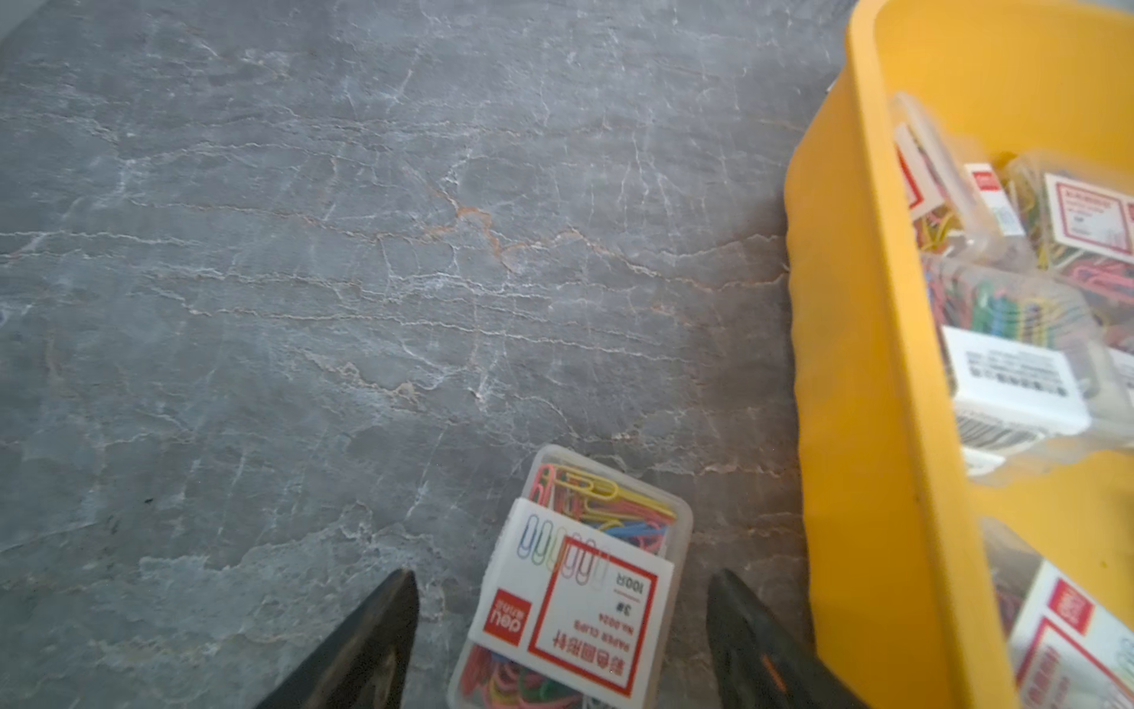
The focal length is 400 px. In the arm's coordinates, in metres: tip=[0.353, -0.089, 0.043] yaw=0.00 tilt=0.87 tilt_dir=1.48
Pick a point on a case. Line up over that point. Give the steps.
Case: pixel (574, 588)
Spot straight below the gripper: (558, 577)
Error right in the image ≈ 0.005 m
Error up in the image ≈ -0.003 m
Image right, in the arm's axes = (cos(yaw), sin(yaw)) = (cos(0.00), sin(0.00)) = (1.000, 0.000)
Image up, in the arm's axes = (-sin(yaw), cos(yaw)) = (0.000, 1.000)
Move = error right * image right + error up * image up = 0.005 * (1.000, 0.000) + (-0.003) * (0.000, 1.000) = (0.005, -0.003) m
Target = tip + move = (0.353, -0.089) + (0.005, -0.003) = (0.358, -0.092) m
Length of the move = sqrt(0.005^2 + (-0.003)^2) = 0.006 m
Lined up to begin with (within 0.02 m)? 0.006 < 0.02, so yes
